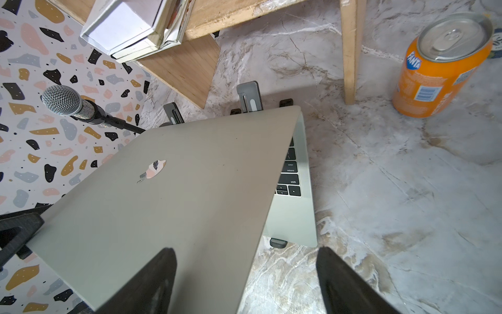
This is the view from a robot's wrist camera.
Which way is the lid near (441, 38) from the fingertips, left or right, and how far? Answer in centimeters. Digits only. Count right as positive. 20.3
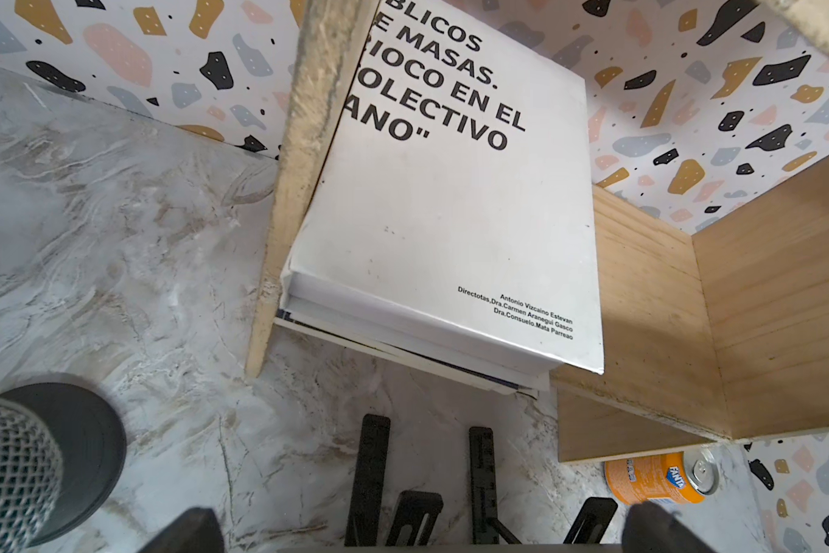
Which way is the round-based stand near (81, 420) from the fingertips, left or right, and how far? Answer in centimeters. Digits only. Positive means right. -27.6
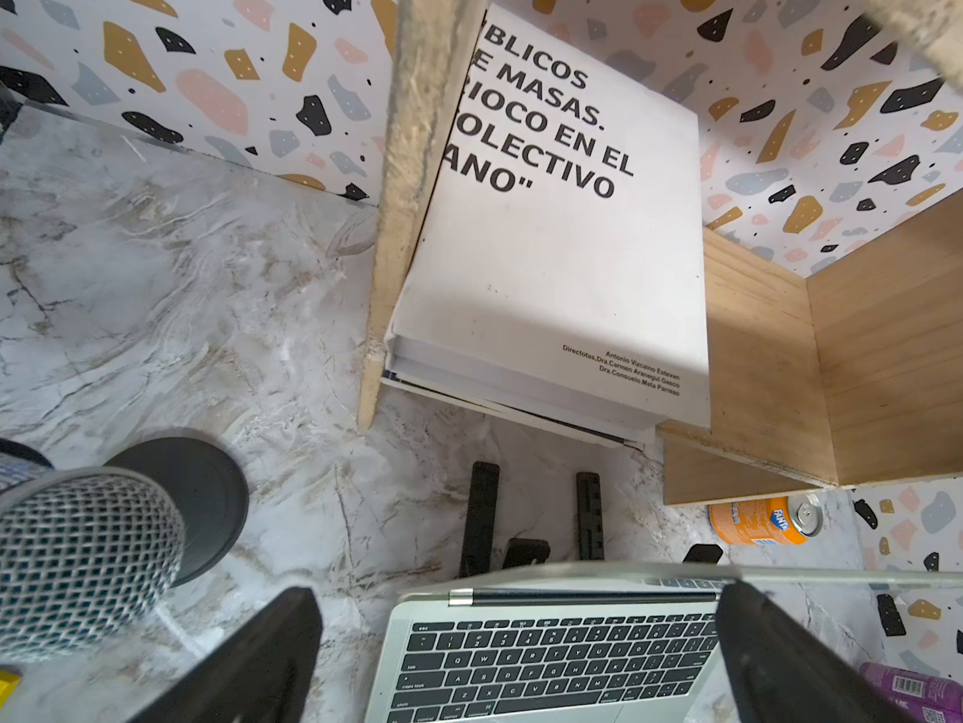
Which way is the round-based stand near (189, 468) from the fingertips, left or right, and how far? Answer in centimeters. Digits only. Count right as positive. -27.7
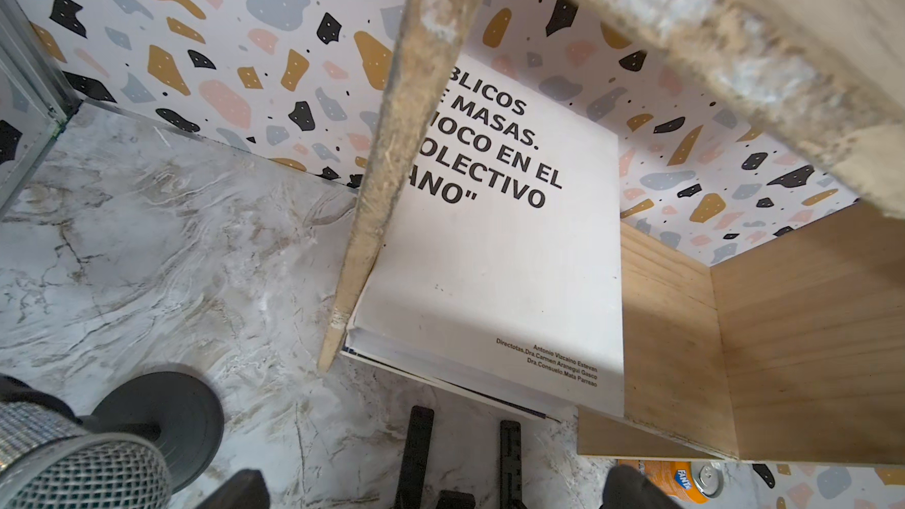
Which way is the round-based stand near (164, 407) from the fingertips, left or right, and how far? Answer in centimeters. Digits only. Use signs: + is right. -27.1
